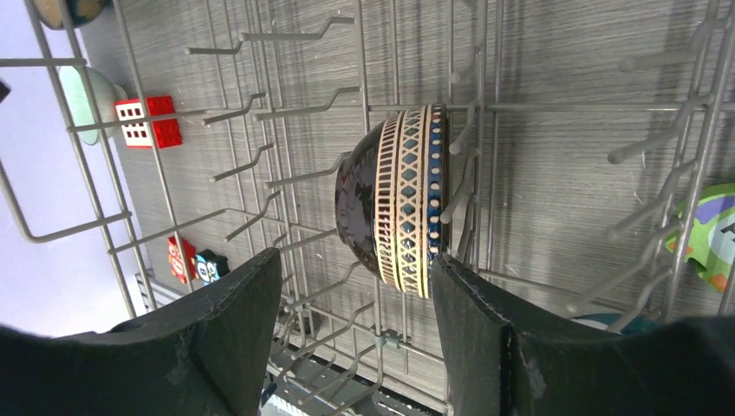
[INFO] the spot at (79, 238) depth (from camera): 67.9 centimetres
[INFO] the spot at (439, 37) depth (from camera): 25.7 centimetres
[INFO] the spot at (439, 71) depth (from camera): 26.5 centimetres
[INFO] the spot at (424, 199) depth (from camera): 16.9 centimetres
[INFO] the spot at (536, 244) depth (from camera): 26.3 centimetres
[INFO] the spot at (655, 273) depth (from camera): 21.7 centimetres
